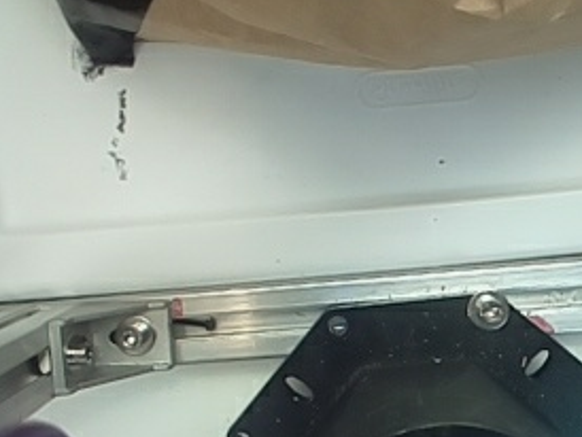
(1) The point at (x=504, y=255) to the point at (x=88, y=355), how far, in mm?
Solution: 171 mm
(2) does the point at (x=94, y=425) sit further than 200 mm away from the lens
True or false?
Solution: true
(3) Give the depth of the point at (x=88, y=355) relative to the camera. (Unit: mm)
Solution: 282 mm
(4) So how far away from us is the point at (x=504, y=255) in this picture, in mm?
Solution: 278 mm
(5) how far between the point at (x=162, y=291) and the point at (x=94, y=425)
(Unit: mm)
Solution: 63 mm
